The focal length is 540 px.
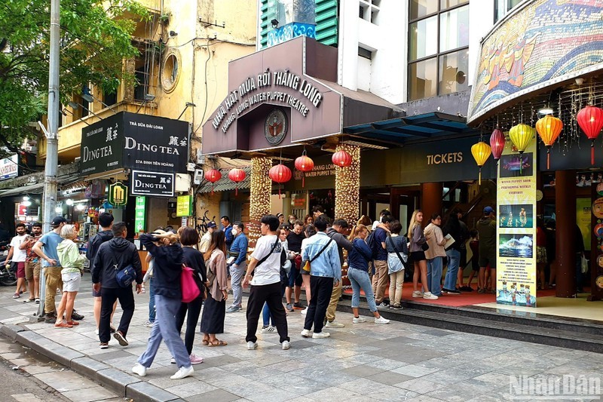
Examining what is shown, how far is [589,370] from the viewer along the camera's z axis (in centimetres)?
633

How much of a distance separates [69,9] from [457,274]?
40.2ft

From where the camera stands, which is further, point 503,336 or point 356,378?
point 503,336

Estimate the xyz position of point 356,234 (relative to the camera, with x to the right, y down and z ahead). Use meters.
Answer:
(0.99, 0.59, 9.62)

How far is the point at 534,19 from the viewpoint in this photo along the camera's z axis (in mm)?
7531

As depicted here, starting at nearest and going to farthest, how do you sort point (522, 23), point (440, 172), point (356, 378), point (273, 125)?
point (356, 378), point (522, 23), point (440, 172), point (273, 125)

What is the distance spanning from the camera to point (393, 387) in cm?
570

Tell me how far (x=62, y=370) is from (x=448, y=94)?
8.72 meters

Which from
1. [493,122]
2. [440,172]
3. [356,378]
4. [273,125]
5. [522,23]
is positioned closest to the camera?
[356,378]

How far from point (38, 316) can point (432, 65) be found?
9523 millimetres

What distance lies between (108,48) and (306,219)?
8.53m

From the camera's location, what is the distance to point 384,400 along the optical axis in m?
5.30

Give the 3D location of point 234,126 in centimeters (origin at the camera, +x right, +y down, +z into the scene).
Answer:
(-176, -195, 1400)

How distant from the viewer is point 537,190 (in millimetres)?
11297

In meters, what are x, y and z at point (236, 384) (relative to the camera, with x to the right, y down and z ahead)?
(-0.72, 2.01, 5.89)

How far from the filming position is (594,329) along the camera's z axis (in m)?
7.71

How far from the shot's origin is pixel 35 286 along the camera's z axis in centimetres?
1229

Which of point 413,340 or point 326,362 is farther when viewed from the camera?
point 413,340

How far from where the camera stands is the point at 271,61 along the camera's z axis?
13.0m

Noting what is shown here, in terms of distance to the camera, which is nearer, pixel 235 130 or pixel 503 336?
pixel 503 336

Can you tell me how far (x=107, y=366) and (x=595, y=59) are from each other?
23.1ft

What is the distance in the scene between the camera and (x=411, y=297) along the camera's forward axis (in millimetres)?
10820

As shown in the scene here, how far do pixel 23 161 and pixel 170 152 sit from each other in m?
14.6
